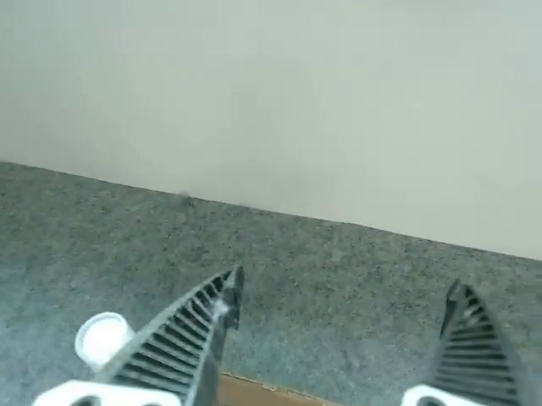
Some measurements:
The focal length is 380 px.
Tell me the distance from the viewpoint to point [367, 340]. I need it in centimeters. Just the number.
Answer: 27.0
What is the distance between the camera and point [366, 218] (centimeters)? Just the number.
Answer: 33.6
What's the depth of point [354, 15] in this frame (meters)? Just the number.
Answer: 0.221
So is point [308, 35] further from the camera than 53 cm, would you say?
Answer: nope
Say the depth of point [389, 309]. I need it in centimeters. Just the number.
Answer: 28.5
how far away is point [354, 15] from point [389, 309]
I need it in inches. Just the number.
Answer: 8.0
